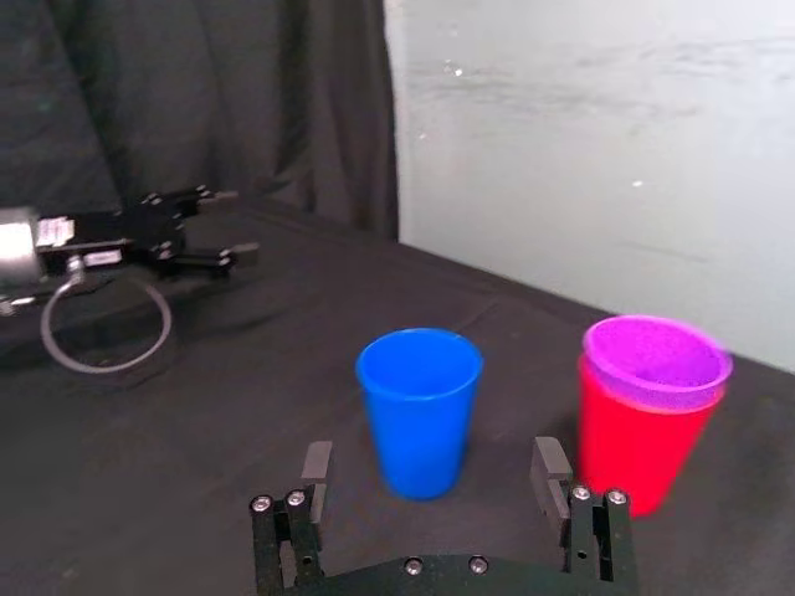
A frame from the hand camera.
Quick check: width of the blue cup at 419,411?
~2.2 in
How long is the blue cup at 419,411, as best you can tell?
~3.9 in
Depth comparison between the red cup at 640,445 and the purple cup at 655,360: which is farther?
the purple cup
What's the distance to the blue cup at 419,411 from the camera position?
~9.2 in
